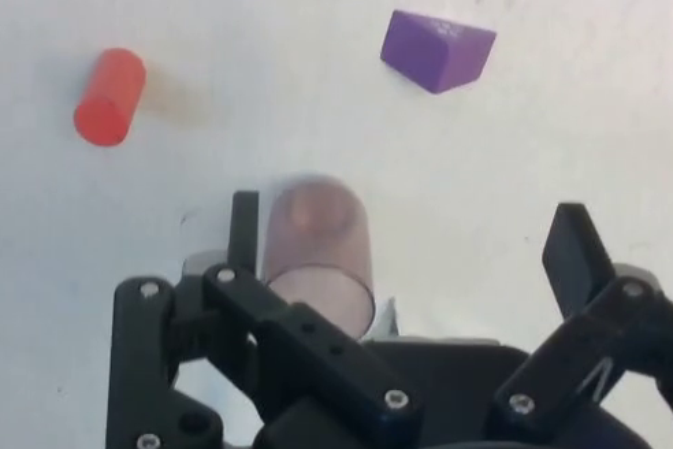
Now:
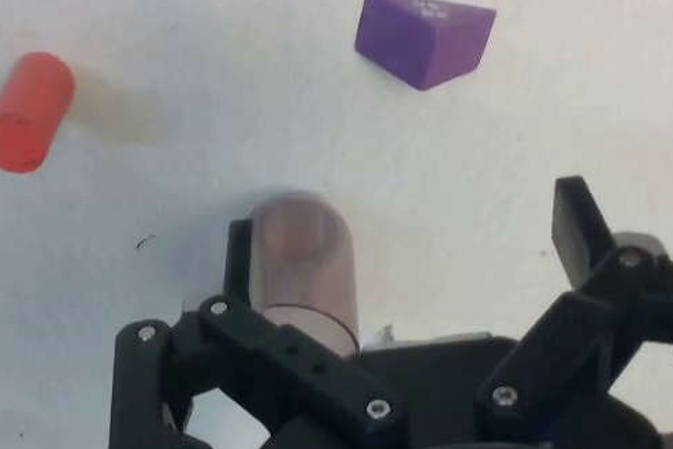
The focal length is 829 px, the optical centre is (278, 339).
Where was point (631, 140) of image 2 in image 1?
[602, 144]
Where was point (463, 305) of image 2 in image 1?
[456, 282]
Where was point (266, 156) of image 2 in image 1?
[299, 144]
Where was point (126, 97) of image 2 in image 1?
[187, 89]
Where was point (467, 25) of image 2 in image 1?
[473, 43]
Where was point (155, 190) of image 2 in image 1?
[203, 170]
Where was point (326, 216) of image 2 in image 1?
[346, 198]
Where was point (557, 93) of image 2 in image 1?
[543, 102]
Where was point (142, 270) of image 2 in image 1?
[184, 239]
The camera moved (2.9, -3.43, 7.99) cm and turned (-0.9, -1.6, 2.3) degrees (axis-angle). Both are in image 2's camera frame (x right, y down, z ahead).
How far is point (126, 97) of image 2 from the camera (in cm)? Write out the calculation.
Match in image 1: (187, 89)
Lens distortion: small
Without the rotation = (187, 89) rotated by (0.9, 1.6, -2.3) degrees = (200, 79)
Disparity in x = 200 - 126 = 74 px
Pixels from centre = 200 - 278 = -78 px
Depth = (focal length * move right - pixels from centre * move ahead) / disparity = (829 * 2.9 - (-78) * 7.99) / 74 = (2404.1 - (-623.22)) / 74 = 3027.32 / 74 = 40.9 cm
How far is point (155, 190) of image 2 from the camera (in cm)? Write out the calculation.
Match in image 1: (203, 170)
Lens distortion: small
Without the rotation = (203, 170) rotated by (0.9, 1.6, -2.3) degrees = (219, 159)
Disparity in x = 219 - 155 = 64 px
Pixels from centre = 219 - 278 = -59 px
Depth = (focal length * move right - pixels from centre * move ahead) / disparity = (829 * 2.9 - (-59) * 7.99) / 64 = (2404.1 - (-471.41)) / 64 = 2875.51 / 64 = 44.9 cm
